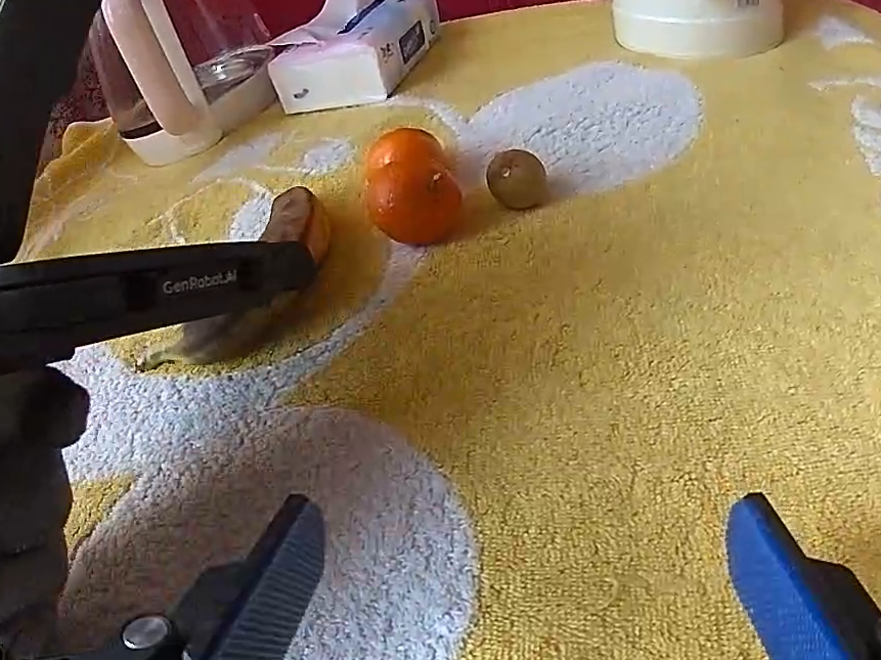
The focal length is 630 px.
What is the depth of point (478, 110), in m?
0.362
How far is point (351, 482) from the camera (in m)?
0.182
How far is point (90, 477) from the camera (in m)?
0.204
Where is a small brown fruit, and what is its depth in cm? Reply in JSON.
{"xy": [518, 179], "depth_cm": 26.2}
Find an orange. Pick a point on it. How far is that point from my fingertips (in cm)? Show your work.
Where the fingertips would meet: at (524, 514), depth ≈ 12.9 cm
Orange: at (415, 203), depth ≈ 24.9 cm
Forward = object depth - fingertip depth = 24.9 - 12.9 = 12.0 cm
Right of the fingertips ≈ -4.3 cm
Down from the fingertips ≈ -9.2 cm
Straight-line distance = √(forward² + right² + down²) = √(12.0² + (-4.3)² + (-9.2)²) = 15.7 cm
